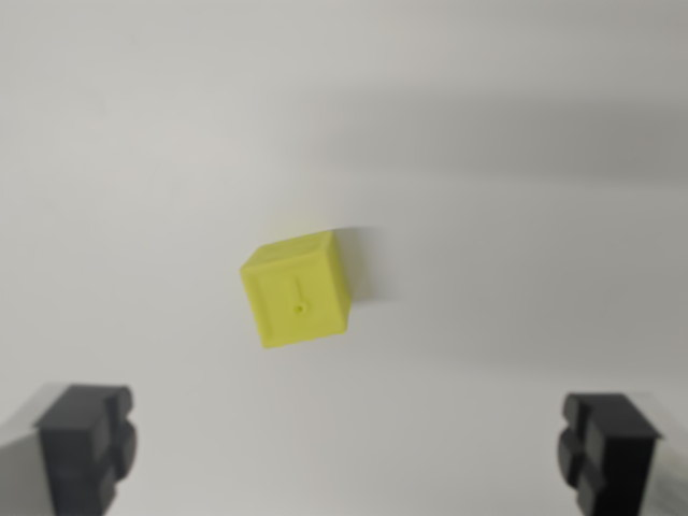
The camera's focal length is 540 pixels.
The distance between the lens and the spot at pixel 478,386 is 39.6 centimetres.
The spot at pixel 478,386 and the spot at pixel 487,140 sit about 17.5 centimetres from each other.
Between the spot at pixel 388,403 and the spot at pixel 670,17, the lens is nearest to the spot at pixel 670,17.
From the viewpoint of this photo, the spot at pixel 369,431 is 40.9 centimetres away.
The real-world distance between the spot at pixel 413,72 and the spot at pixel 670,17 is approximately 15.5 centimetres.
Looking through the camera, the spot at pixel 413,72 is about 34.0 centimetres away.
